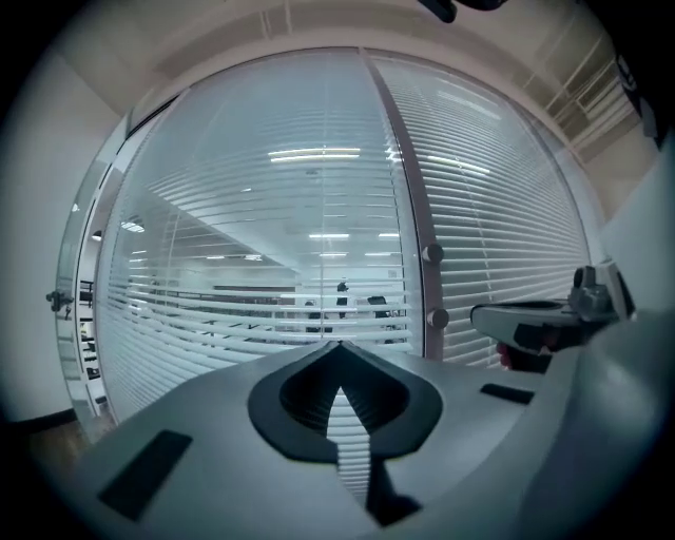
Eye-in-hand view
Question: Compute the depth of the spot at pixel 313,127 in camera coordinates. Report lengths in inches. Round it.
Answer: Looks like 12 inches.

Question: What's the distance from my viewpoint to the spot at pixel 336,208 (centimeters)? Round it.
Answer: It's 28 centimeters away.

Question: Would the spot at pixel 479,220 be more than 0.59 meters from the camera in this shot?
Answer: no

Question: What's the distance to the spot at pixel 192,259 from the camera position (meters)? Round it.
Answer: 0.26 meters or so.

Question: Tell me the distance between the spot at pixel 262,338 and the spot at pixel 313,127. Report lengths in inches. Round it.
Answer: About 18 inches, straight-line.

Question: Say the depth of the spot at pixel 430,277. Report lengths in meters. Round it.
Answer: 0.23 meters.

